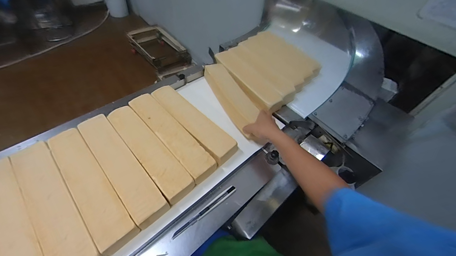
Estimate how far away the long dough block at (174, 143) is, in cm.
59.8
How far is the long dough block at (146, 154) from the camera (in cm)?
56.2
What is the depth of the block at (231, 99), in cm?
68.9
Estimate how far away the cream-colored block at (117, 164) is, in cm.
52.0
